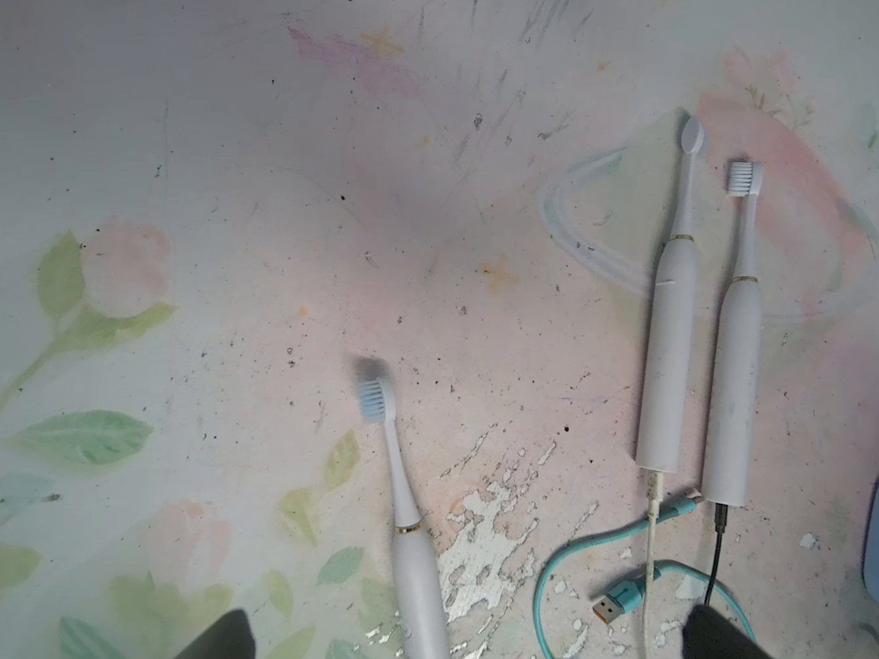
Q1. Follow the gripper's pointing line: does it get within 0.05m of the lone toothbrush located at x=414, y=556? True or false?
A1. False

Q2. Fingertips to the paired toothbrushes located at x=669, y=353: how far? [metres]
A2. 0.218m

Q3. Tell me the distance from the viewpoint to the lone toothbrush located at x=414, y=556. [metres]
A3. 0.229m

